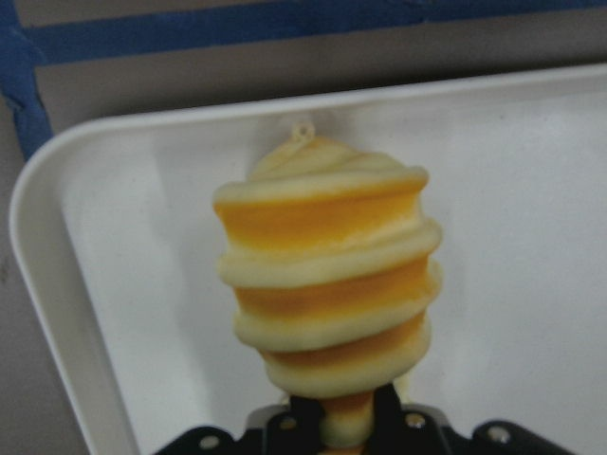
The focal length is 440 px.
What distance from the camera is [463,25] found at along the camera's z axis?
0.437ft

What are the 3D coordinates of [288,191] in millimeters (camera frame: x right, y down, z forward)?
(-4, -8, 103)

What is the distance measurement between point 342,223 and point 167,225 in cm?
6.5

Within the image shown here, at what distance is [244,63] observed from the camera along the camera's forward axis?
0.426 feet

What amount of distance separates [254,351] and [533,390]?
0.395 feet

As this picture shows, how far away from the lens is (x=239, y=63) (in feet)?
0.425

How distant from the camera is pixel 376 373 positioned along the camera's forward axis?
113 millimetres

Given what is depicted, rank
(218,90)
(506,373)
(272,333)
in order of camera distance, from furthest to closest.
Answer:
(506,373)
(218,90)
(272,333)

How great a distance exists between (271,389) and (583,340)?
129mm

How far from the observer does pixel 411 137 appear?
142mm

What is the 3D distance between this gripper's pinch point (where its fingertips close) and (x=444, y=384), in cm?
5.0

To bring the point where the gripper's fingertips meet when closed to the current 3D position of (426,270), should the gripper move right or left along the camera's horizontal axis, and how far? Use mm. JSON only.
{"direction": "right", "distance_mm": 21}

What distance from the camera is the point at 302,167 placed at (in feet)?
0.375

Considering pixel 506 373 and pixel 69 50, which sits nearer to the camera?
pixel 69 50

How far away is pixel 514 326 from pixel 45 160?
173mm

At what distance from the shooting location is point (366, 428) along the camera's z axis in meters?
0.118

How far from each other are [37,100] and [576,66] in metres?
0.161

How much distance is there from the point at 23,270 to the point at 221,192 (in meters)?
0.068

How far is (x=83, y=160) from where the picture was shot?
0.130 metres

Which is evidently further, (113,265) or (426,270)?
(113,265)

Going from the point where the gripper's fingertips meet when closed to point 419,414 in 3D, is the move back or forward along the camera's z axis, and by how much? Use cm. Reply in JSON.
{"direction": "back", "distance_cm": 4.5}

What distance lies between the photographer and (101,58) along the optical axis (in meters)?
0.125

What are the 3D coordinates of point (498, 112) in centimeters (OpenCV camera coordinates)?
(6.2, -3.7, 14.2)

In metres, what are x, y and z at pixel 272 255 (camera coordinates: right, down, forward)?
(-0.008, 0.007, 0.108)

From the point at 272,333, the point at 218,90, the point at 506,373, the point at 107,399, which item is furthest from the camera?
the point at 506,373

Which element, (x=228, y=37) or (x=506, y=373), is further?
(x=506, y=373)

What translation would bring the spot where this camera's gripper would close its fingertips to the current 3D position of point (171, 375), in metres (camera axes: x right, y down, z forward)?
(-0.061, -0.003, 0.003)
